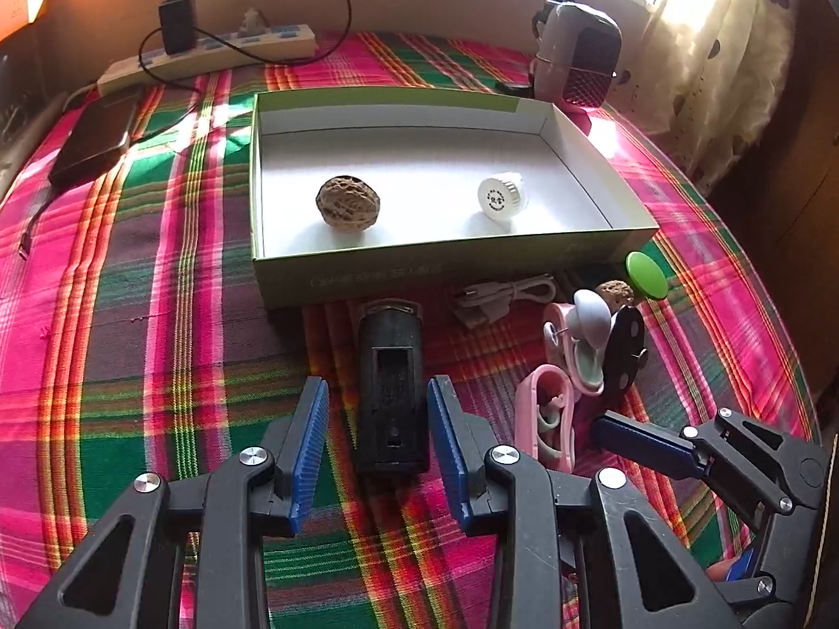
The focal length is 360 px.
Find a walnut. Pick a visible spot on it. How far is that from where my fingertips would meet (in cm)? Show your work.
Where the fingertips would meet: pixel (375, 388), depth ≈ 13.1 cm
Walnut: pixel (347, 203), depth ≈ 16.6 cm
Forward = object depth − fingertip depth = 16.6 − 13.1 = 3.5 cm
Right of the fingertips ≈ -1.3 cm
Down from the fingertips ≈ -7.8 cm
Distance = √(forward² + right² + down²) = √(3.5² + (-1.3)² + (-7.8)²) = 8.6 cm
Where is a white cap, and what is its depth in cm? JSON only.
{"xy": [500, 197], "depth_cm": 19.1}
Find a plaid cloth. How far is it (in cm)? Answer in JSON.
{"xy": [142, 366], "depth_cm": 13.4}
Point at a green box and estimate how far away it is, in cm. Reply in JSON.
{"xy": [435, 263], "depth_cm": 15.4}
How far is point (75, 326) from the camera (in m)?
0.138
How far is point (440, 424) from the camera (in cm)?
9.5
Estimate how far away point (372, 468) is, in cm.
11.4
